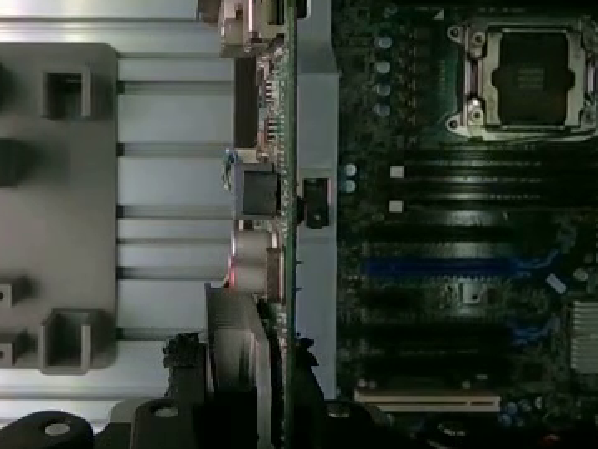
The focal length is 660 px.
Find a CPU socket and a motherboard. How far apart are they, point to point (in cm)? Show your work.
CPU socket: pixel (530, 82), depth ≈ 39.6 cm
Motherboard: pixel (539, 182), depth ≈ 39.9 cm
Offset in the image plane ≈ 6.1 cm
Depth offset = 39.9 − 39.6 = 0.3 cm
Total distance = √(offset in the image plane² + depth offset²) = √(6.1² + 0.3²) = 6.1 cm
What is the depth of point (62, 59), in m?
0.414
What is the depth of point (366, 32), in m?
0.397
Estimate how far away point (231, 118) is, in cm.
41.7
